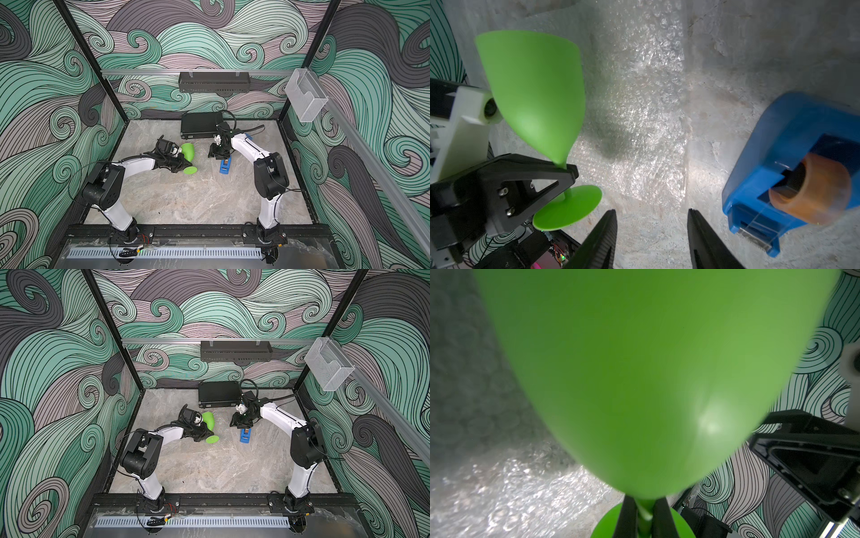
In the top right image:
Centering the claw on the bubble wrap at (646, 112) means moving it 0.3 cm to the left and 2.6 cm up.
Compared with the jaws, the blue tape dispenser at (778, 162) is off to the right.
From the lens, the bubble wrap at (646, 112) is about 18.9 cm away.
